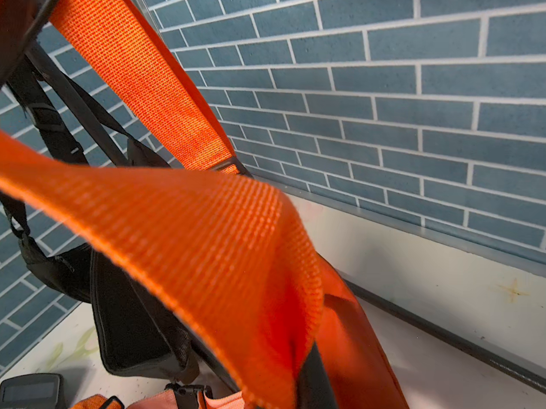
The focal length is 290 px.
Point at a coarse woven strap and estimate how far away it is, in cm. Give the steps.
Location: (97, 17)
Endpoints: (99, 74), (153, 30)
Size in pixels = sqrt((153 - 99)^2 + (74 - 30)^2) = 70 px
Actual size: about 3.8 cm
Depth = focal length * actual size / size in pixels = 290 * 3.8 / 70 = 15.7 cm
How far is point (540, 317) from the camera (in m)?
0.342
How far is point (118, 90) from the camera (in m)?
0.166
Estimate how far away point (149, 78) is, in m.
0.163
